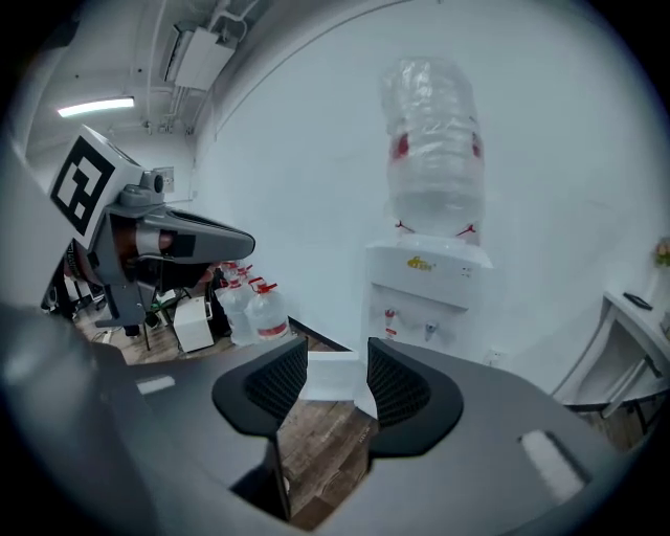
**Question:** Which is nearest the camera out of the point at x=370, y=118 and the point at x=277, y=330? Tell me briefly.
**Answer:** That's the point at x=370, y=118.

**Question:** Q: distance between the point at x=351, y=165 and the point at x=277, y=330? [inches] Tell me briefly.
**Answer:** Around 40.3 inches.

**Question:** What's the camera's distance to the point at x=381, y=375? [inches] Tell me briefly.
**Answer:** 3.4 inches from the camera.

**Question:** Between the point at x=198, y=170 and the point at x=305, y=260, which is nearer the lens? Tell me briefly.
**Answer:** The point at x=305, y=260, I think.

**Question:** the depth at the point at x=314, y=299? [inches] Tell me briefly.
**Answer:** That's 40.7 inches.

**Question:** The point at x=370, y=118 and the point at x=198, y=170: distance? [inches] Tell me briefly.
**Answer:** Around 138.1 inches.

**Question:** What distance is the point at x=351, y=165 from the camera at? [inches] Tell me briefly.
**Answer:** That's 25.4 inches.

